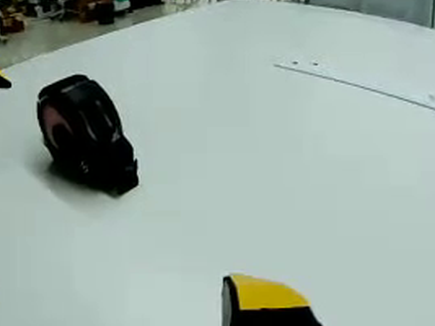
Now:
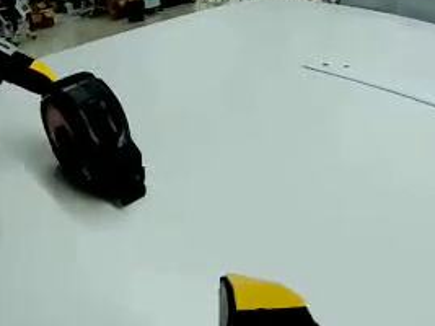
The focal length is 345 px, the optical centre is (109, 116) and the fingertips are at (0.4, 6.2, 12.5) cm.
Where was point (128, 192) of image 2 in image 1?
[122, 183]
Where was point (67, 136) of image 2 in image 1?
[66, 133]
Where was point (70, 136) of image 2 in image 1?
[69, 133]
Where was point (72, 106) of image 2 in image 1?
[71, 106]
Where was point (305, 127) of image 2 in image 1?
[283, 121]
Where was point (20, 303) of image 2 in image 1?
[19, 303]
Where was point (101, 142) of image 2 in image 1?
[98, 138]
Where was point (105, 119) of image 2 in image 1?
[101, 117]
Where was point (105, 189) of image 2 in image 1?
[101, 181]
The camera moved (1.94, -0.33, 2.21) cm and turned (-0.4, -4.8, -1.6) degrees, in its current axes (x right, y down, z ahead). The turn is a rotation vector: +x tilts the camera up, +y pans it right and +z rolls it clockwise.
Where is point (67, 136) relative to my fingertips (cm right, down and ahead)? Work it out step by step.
Match in image 1: (66, 133)
Lens distortion: small
Without the rotation = (66, 133) rotated by (0.4, 4.8, 1.6) degrees = (95, 130)
Disparity in x = 95 - 67 = 28 px
Pixels from centre = 95 - 109 = -14 px
Depth = (focal length * move right - pixels from centre * move ahead) / disparity = (345 * 1.94 - (-14) * 2.21) / 28 = (669.3 - (-30.94)) / 28 = 700.24 / 28 = 25.0 cm
Right of the camera = (x - centre x) * depth / focal length = (67 - 109) * 25.0 / 345 = -3.0 cm
Down from the camera = (y - centre y) * depth / focal length = (136 - 116) * 25.0 / 345 = 1.4 cm
Offset = (right, down, depth) - fingertips = (-3.0, 1.4, 25.0) - (0.4, 6.2, 12.5) = (-3.4, -4.8, 12.5) cm
Is that point where the fingertips would close? no
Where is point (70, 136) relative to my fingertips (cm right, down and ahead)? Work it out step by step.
Match in image 1: (69, 133)
Lens distortion: small
Without the rotation = (69, 133) rotated by (0.4, 4.8, 1.6) degrees = (98, 130)
Disparity in x = 98 - 70 = 28 px
Pixels from centre = 98 - 109 = -11 px
Depth = (focal length * move right - pixels from centre * move ahead) / disparity = (345 * 1.94 - (-11) * 2.21) / 28 = (669.3 - (-24.31)) / 28 = 693.61 / 28 = 24.8 cm
Right of the camera = (x - centre x) * depth / focal length = (70 - 109) * 24.8 / 345 = -2.8 cm
Down from the camera = (y - centre y) * depth / focal length = (136 - 116) * 24.8 / 345 = 1.4 cm
Offset = (right, down, depth) - fingertips = (-2.8, 1.4, 24.8) - (0.4, 6.2, 12.5) = (-3.2, -4.8, 12.3) cm
Is that point where the fingertips would close? no
